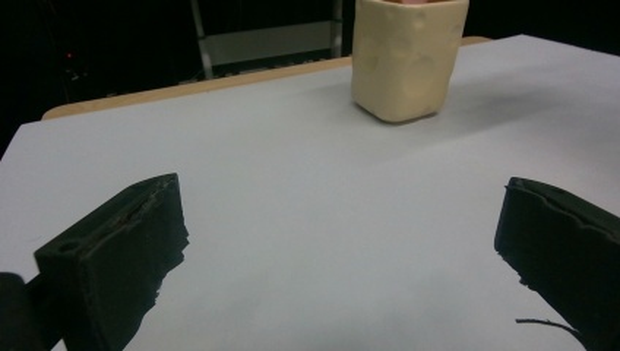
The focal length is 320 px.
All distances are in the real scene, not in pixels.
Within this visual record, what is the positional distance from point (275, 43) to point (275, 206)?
168.8 centimetres

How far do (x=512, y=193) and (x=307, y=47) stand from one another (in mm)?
1882

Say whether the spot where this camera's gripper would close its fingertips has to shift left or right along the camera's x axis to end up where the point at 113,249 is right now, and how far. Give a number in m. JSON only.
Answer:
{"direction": "left", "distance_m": 0.047}

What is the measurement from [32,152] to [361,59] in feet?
1.081

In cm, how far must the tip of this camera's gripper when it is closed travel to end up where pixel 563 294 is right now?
6.7

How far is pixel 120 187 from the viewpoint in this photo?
254 millimetres

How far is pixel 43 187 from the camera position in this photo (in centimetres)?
25.6

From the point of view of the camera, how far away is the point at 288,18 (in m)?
1.691

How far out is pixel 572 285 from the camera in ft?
0.228

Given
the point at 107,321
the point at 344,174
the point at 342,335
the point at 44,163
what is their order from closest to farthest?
the point at 107,321, the point at 342,335, the point at 344,174, the point at 44,163

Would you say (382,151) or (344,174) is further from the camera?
(382,151)

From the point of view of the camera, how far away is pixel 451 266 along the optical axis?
18.8cm

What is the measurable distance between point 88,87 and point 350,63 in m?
1.475

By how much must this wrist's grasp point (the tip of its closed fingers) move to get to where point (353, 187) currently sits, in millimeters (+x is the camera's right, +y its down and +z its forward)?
(24, 2, 135)

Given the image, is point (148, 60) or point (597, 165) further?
point (148, 60)

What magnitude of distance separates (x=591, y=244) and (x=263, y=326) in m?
0.141

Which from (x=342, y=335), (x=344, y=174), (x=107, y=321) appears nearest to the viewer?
(x=107, y=321)

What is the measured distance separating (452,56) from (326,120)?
0.136m

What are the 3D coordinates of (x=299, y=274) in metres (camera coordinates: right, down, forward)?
(-0.007, 0.058, 0.186)

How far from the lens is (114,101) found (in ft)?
1.448

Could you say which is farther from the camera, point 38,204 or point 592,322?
point 38,204

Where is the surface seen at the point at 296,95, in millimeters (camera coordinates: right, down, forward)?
(-17, -99, 392)

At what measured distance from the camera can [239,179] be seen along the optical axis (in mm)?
261

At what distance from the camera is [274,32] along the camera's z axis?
1.706 meters

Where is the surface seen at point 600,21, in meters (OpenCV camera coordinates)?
(0.694, -0.370, 0.757)

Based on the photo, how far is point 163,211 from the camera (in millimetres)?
77

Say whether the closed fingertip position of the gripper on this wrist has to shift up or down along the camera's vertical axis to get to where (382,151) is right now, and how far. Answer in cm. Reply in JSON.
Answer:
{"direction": "up", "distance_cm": 3.0}
